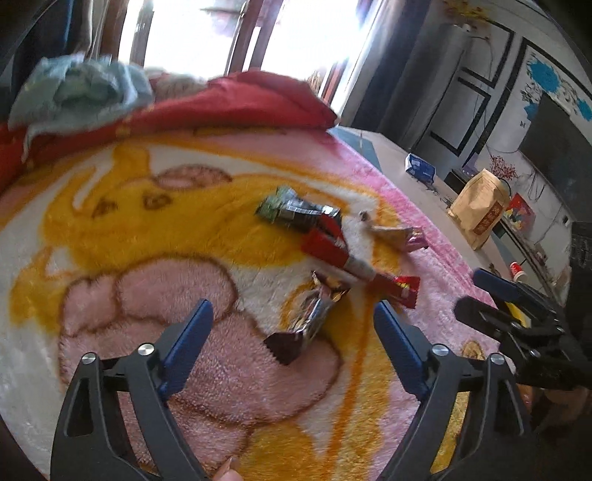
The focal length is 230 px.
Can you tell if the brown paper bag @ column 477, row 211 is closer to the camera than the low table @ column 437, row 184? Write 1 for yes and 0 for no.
1

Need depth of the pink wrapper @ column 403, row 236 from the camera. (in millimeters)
Estimated at 227mm.

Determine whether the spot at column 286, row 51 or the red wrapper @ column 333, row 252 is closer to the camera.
I'd say the red wrapper @ column 333, row 252.

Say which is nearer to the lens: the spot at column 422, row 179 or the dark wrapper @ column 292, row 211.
Pretty sure it's the dark wrapper @ column 292, row 211.

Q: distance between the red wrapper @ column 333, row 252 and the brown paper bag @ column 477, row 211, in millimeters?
~747mm

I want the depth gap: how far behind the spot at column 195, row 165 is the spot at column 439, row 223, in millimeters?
The gap is 431mm.

